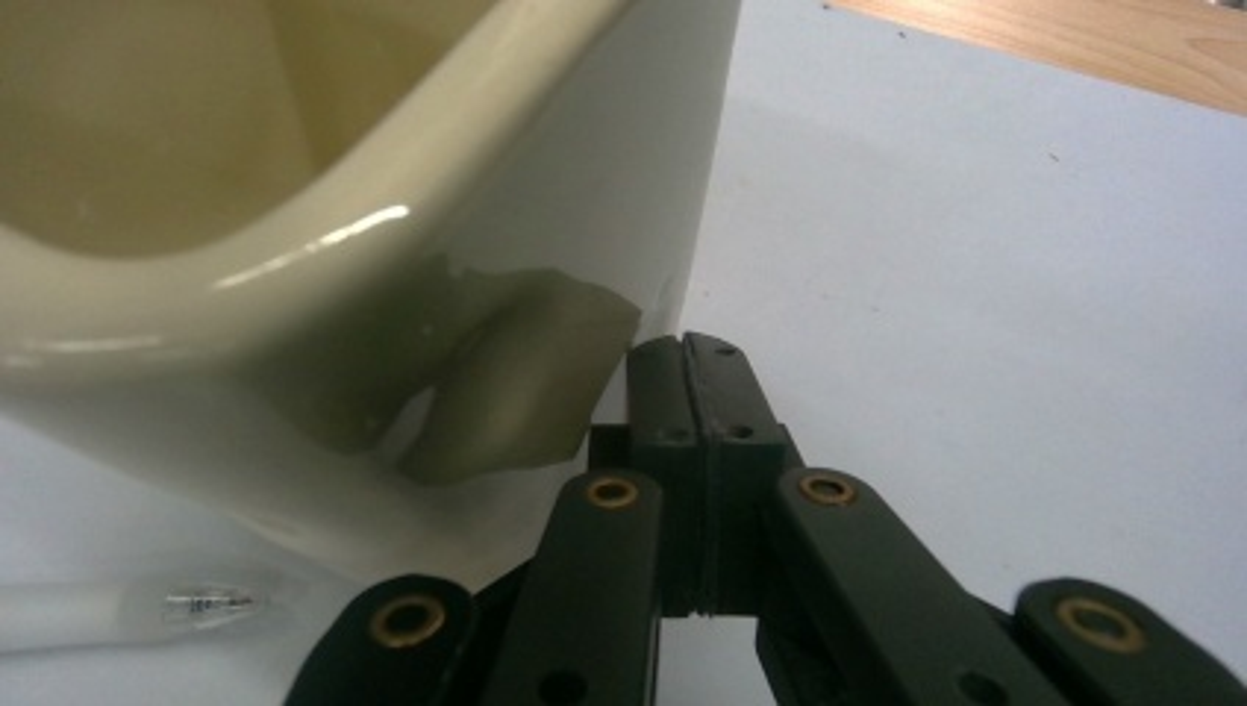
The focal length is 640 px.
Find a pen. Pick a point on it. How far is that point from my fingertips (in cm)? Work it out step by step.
Where the fingertips would meet: pixel (672, 389), depth: about 11.2 cm
Pen: pixel (154, 610), depth: about 12.3 cm
Ahead = object depth - fingertip depth = 12.3 - 11.2 = 1.1 cm
Right of the fingertips: about -10.0 cm
Down from the fingertips: about 4.4 cm
Straight-line distance = sqrt(ahead^2 + right^2 + down^2) = sqrt(1.1^2 + (-10.0)^2 + 4.4^2) = 11.0 cm
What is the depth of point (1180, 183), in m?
0.181
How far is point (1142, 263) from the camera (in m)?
0.167
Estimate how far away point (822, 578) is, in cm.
5.9
